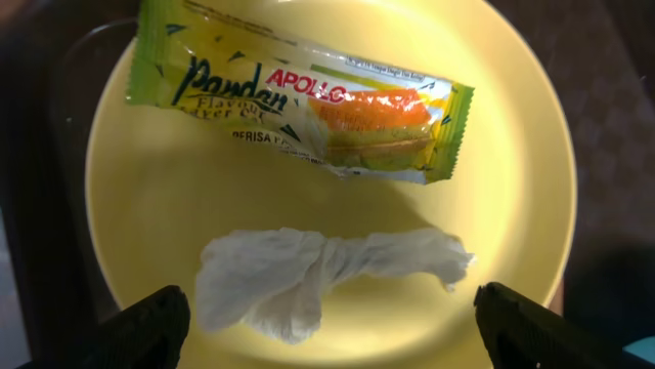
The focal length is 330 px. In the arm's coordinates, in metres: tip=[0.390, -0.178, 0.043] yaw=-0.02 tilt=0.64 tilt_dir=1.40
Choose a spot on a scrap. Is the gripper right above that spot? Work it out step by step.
Scrap: at (307, 275)
Spot straight below the gripper: (319, 291)
Offset right in the picture ≈ -0.004 m
Offset up in the picture ≈ 0.005 m
Picture right, in the arm's axes = (cos(yaw), sin(yaw)) = (cos(-0.02), sin(-0.02)) = (1.000, -0.020)
Picture up, in the arm's axes = (-sin(yaw), cos(yaw)) = (0.020, 1.000)
Move = offset right · picture right + offset up · picture up = -0.004 · (1.000, -0.020) + 0.005 · (0.020, 1.000) = (-0.004, 0.005) m
Goal = tip + move = (0.390, -0.178) + (-0.004, 0.005) = (0.386, -0.173) m
Length of the move = √((-0.004)² + 0.005²) = 0.006 m
Lined up (within 0.02 m)? 0.006 < 0.02, so yes
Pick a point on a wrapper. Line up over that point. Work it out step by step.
Wrapper: at (307, 103)
Spot straight below the gripper: (319, 291)
Offset right in the picture ≈ -0.005 m
Offset up in the picture ≈ 0.073 m
Picture right, in the arm's axes = (cos(yaw), sin(yaw)) = (cos(-0.02), sin(-0.02)) = (1.000, -0.020)
Picture up, in the arm's axes = (-sin(yaw), cos(yaw)) = (0.020, 1.000)
Move = offset right · picture right + offset up · picture up = -0.005 · (1.000, -0.020) + 0.073 · (0.020, 1.000) = (-0.004, 0.073) m
Goal = tip + move = (0.390, -0.178) + (-0.004, 0.073) = (0.386, -0.105) m
Length of the move = √((-0.004)² + 0.073²) = 0.073 m
Lined up already (within 0.02 m)? 0.073 ≥ 0.02, so no
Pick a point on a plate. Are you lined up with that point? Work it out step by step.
Plate: at (518, 154)
Spot straight below the gripper: (319, 291)
Offset right in the picture ≈ 0.087 m
Offset up in the picture ≈ 0.056 m
Picture right, in the arm's axes = (cos(yaw), sin(yaw)) = (cos(-0.02), sin(-0.02)) = (1.000, -0.020)
Picture up, in the arm's axes = (-sin(yaw), cos(yaw)) = (0.020, 1.000)
Move = offset right · picture right + offset up · picture up = 0.087 · (1.000, -0.020) + 0.056 · (0.020, 1.000) = (0.088, 0.054) m
Goal = tip + move = (0.390, -0.178) + (0.088, 0.054) = (0.478, -0.124) m
Length of the move = √(0.088² + 0.054²) = 0.103 m
Lined up (within 0.02 m)? 0.103 ≥ 0.02, so no
